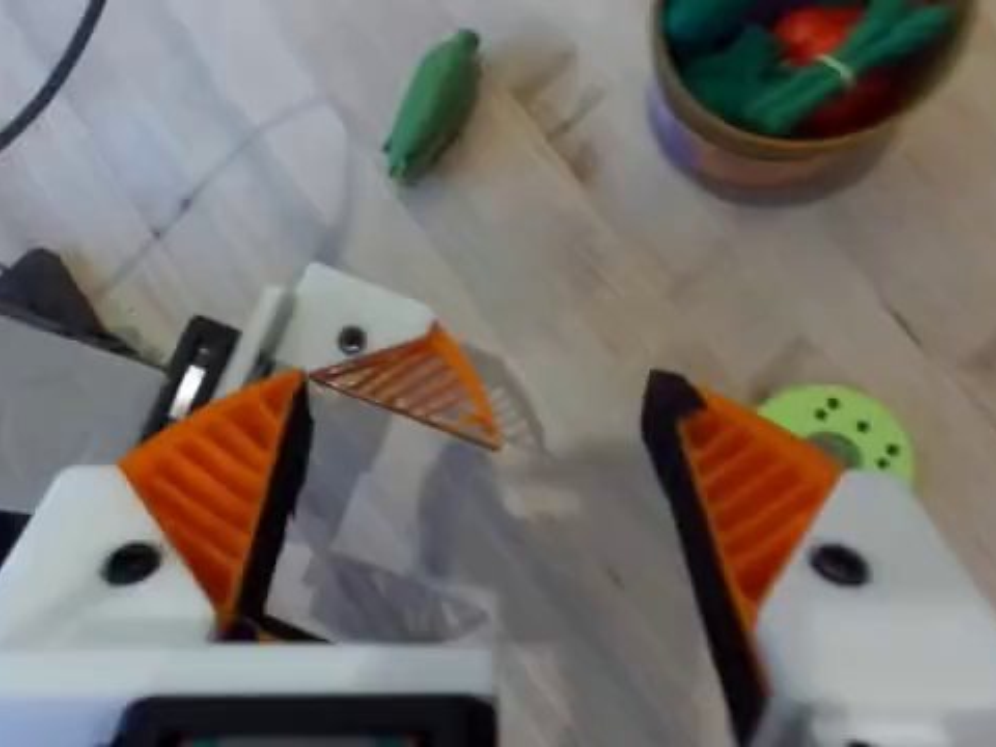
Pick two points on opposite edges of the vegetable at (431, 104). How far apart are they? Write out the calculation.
Actual size ~ 3.8 cm
Edge pixels: (405, 94), (467, 119)
Size in the image = sqrt((467 - 405)**2 + (119 - 94)**2) = 67 px
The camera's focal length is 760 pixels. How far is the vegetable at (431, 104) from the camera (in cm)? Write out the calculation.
Depth = focal length * actual size / size in the image = 760 * 3.8 / 67 = 43.1 cm
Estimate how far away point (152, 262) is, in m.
0.484
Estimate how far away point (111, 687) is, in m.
0.116
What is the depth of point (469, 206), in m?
0.457
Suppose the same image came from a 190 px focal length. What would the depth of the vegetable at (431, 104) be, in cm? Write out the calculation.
Depth = focal length * actual size / size in the image = 190 * 3.8 / 67 = 10.8 cm
